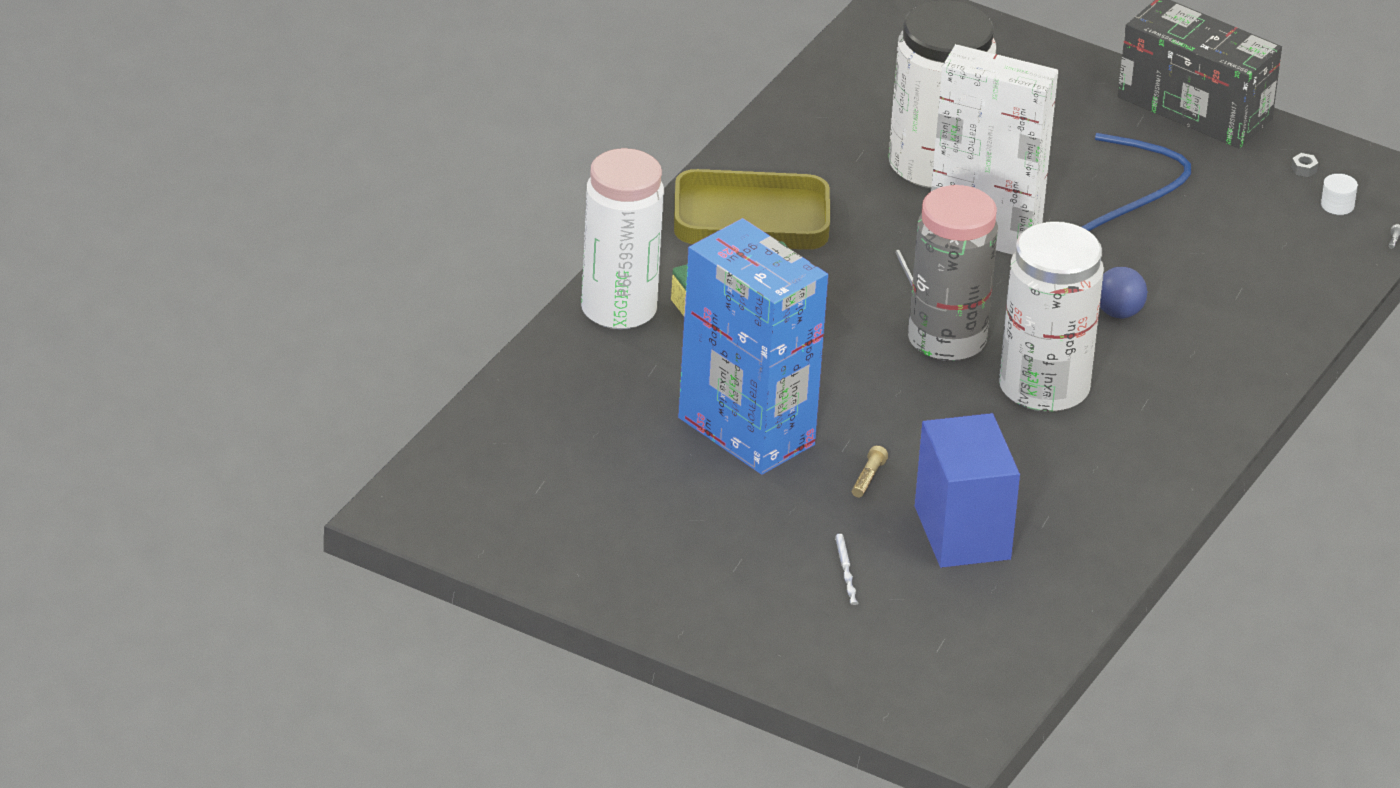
So how far away from us is the point at <130, 386> in this picture? Reply in plain English.
Approximately 6.4 meters.
So how far away from us is the point at <1200, 777> in this picture? Reply in plain English.
Approximately 5.9 meters.
So how far away from us is the point at <451, 155> in this picture? Reply in plain English.
Approximately 6.7 meters.
So how far away from us is the jar at <953, 273> in this picture? Reply in plain English.
Approximately 4.9 meters.
So how far away from us is the point at <705, 389> in this picture? Reply in plain English.
Approximately 4.8 meters.
So how far away from us is the point at <953, 206> in this picture? Reply in plain English.
Approximately 4.9 meters.
Could you estimate how far the tray at <755, 201> is from the camera? Reply in plain English.
I'd say 5.1 meters.
